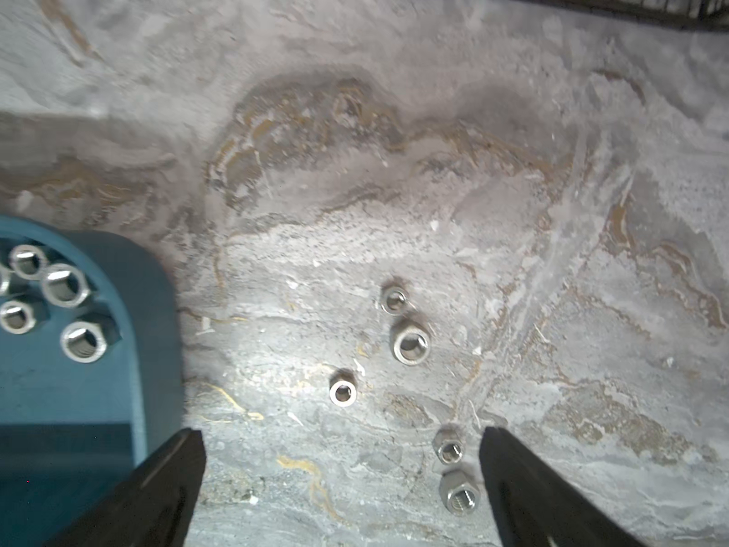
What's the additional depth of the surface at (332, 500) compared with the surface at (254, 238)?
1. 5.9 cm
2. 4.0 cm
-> 2. 4.0 cm
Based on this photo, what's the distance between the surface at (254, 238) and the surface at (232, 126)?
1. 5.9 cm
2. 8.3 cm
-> 1. 5.9 cm
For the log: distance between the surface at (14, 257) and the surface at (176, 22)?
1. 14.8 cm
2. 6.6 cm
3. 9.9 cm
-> 1. 14.8 cm
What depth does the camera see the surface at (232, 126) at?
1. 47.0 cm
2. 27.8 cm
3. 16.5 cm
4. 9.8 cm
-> 3. 16.5 cm
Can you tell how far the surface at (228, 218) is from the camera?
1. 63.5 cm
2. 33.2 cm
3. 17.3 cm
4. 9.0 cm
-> 3. 17.3 cm
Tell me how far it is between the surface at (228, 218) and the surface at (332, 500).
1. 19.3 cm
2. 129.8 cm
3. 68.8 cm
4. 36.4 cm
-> 1. 19.3 cm
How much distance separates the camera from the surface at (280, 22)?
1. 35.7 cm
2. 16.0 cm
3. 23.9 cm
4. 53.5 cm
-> 2. 16.0 cm
